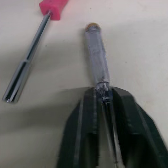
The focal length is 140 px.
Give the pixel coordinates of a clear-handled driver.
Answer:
[96,56]

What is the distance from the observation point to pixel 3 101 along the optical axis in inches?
3.87

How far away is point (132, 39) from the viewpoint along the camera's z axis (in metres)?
0.121

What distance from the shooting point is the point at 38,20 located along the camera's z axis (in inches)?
5.26

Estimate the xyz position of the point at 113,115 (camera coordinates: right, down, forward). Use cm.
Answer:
(1.9, 2.0, 8.5)

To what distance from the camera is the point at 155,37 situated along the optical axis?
4.80 inches

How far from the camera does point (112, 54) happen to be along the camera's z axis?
0.114 m

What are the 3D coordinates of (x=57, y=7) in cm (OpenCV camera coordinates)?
(-2.4, -6.9, 12.4)

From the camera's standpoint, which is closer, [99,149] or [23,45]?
[99,149]

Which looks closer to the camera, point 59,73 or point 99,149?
point 99,149

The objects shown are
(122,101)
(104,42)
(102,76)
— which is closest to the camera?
(122,101)

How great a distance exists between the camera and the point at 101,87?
3.73 inches

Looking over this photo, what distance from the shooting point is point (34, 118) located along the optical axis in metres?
0.092

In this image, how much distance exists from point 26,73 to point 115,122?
0.073 m

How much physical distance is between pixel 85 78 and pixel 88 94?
0.024 meters

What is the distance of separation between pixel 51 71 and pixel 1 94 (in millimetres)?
39

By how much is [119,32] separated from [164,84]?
0.060m

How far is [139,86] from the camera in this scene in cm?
10.2
